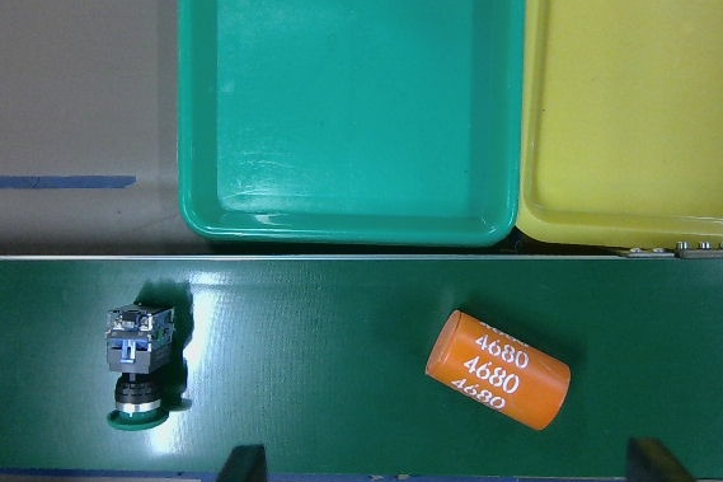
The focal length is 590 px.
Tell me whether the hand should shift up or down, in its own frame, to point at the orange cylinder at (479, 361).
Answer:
Down.
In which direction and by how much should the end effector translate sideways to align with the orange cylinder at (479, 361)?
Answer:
0.038 m right.
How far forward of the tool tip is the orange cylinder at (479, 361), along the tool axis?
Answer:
~0.205 m.
